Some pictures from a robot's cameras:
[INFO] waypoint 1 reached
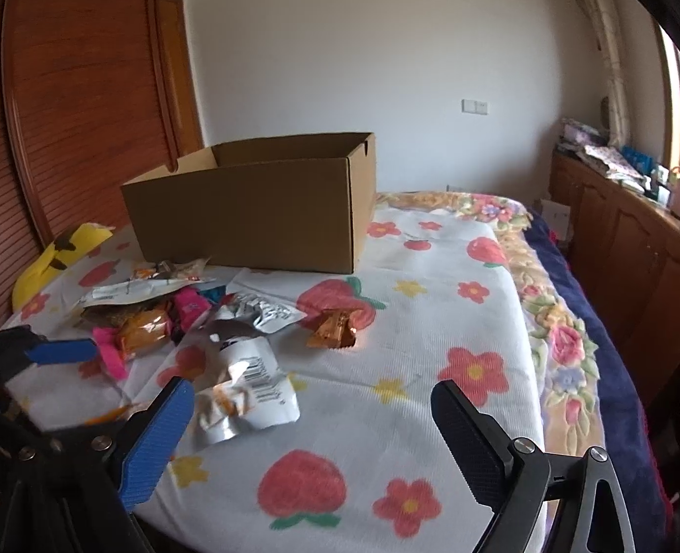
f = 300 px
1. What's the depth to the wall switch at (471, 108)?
61.7 inches
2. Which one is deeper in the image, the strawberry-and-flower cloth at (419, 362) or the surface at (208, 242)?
the surface at (208, 242)
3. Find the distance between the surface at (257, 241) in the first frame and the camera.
12.4 inches
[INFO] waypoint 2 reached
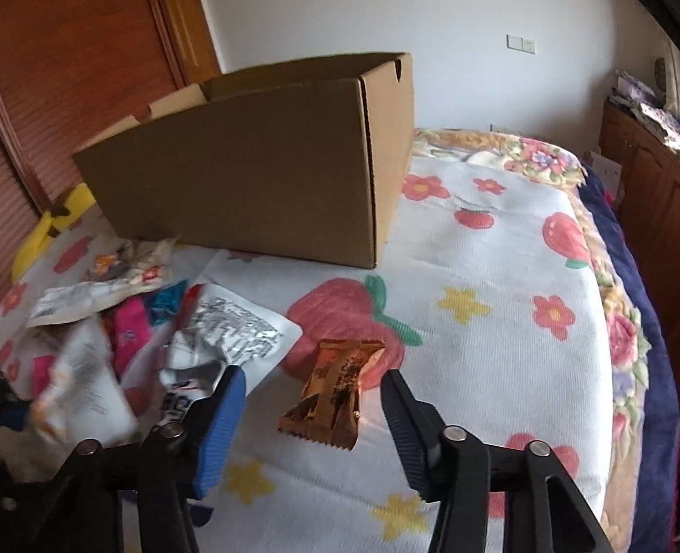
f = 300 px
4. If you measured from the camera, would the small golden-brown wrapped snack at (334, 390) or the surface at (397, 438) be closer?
the surface at (397, 438)
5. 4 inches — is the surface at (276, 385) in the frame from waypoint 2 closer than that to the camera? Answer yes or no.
no
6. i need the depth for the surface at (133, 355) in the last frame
5.5 inches
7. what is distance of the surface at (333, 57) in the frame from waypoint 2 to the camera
11.4 inches
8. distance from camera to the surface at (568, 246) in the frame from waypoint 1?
55.2 inches
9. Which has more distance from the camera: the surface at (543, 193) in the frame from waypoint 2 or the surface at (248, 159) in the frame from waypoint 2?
the surface at (543, 193) in the frame from waypoint 2
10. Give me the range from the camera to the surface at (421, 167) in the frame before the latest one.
73.8 inches
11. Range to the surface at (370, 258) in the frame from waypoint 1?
13.5 inches
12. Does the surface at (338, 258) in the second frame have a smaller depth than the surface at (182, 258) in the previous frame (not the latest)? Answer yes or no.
yes
